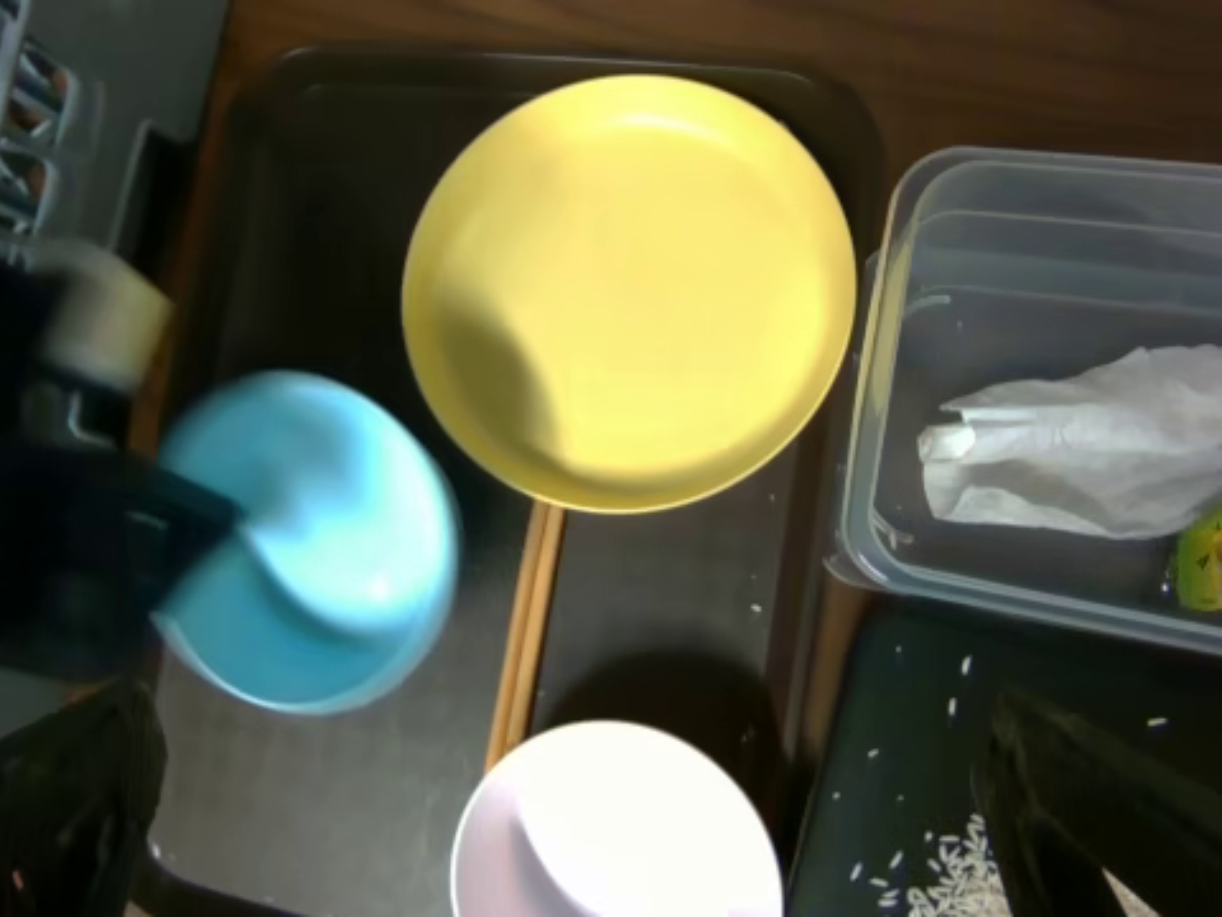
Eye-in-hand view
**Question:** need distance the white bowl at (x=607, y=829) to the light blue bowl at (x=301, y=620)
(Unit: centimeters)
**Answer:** 15.4

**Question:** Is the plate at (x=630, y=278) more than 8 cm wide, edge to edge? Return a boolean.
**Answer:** True

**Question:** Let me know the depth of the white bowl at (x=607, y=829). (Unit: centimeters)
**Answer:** 33.8

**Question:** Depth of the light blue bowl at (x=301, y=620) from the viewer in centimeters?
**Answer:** 35.0

